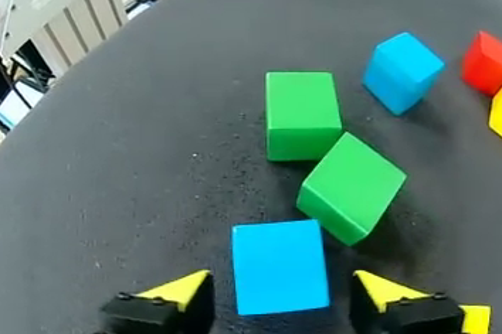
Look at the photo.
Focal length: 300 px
Prompt: With +z pointing forward from the camera, does the green cube @ (348, 191) have the greater z coordinate compared with the red cube @ (489, 61)?
Response: No.

Prompt: To focus on the red cube @ (489, 61) instead of the blue cube @ (278, 256), should a photographer set the lens farther or nearer?
Response: Farther.

Prompt: In image pixel coordinates, with x growing rightward, does the green cube @ (348, 191) have a smaller x value than the red cube @ (489, 61)?
Response: Yes.

Prompt: If the green cube @ (348, 191) is nudged a bit to the right in the camera view, does the horizontal gap between it and the red cube @ (489, 61) shrink?
Response: Yes.

